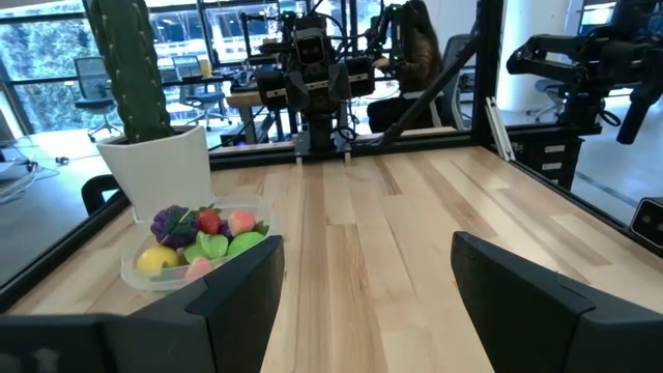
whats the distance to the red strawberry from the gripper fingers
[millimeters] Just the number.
351

